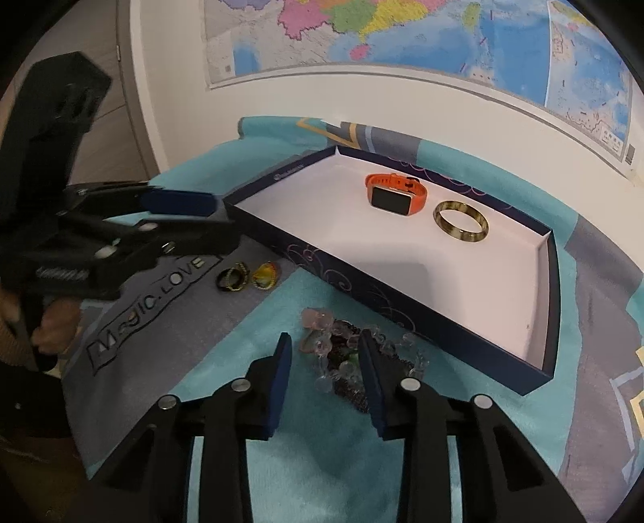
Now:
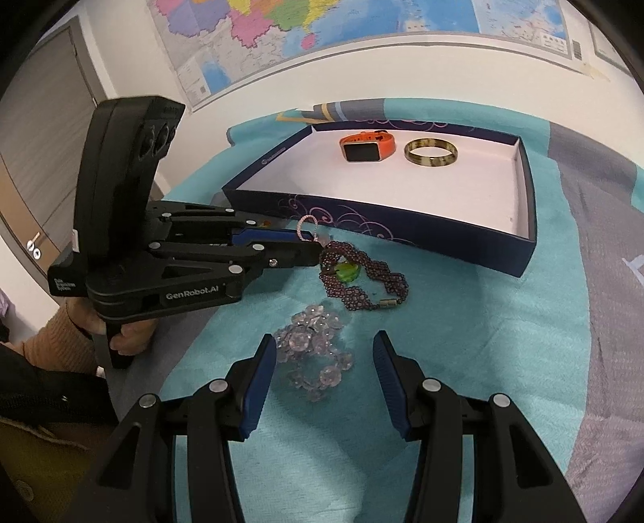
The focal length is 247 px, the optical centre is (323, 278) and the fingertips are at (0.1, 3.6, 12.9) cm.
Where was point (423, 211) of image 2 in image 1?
[445, 313]
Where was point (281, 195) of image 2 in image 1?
[293, 239]
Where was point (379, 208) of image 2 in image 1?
[404, 297]
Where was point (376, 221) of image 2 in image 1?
[402, 311]
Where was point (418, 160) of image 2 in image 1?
[448, 229]
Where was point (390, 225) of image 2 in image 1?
[413, 318]
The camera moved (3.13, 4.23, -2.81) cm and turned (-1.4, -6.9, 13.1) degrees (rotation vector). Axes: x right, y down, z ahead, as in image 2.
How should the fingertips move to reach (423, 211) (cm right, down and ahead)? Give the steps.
In image 1: (445, 313)
Lens distortion: small
Without the rotation = (445, 313) rotated by (1.4, 6.9, -13.1) degrees = (489, 275)
Shift in x = 489 - 423 = 66 px
Pixels from centre = 489 - 323 = 166 px
Depth = (focal length · move right - pixels from centre · move ahead) / shift = (247 · 3.13 - 166 · (-2.81)) / 66 = (773.11 - (-466.46)) / 66 = 1239.57 / 66 = 18.8 cm
Right of the camera ≈ 8.3 cm
Down from the camera ≈ -5.6 cm
Offset = (right, down, depth) - fingertips = (8.3, -5.6, 18.8) - (0.1, 3.6, 12.9) = (8.2, -9.2, 5.9) cm
Would the fingertips close on that exact spot? no
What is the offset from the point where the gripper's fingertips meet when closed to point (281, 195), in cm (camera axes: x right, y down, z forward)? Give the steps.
In image 1: (293, 239)
Lens distortion: too large to triangulate
Depth by eye ≈ 20.3 cm
Right of the camera ≈ -3.6 cm
Down from the camera ≈ -7.2 cm
Offset = (right, down, depth) - fingertips = (-3.6, -7.2, 20.3) - (0.1, 3.6, 12.9) = (-3.7, -10.8, 7.4) cm
Would the fingertips close on that exact spot? no
